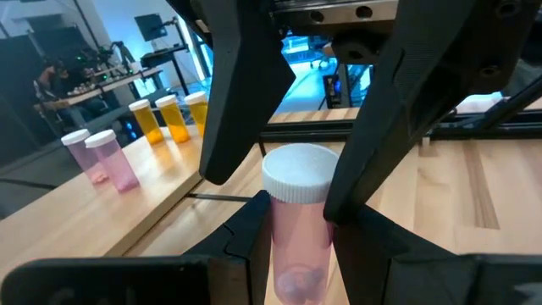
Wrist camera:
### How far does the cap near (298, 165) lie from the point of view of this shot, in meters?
About 0.08 m.

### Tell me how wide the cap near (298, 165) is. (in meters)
About 0.02 m.

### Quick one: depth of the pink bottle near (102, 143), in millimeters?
About 262 mm.

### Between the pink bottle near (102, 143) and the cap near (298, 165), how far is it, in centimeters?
About 25 cm.

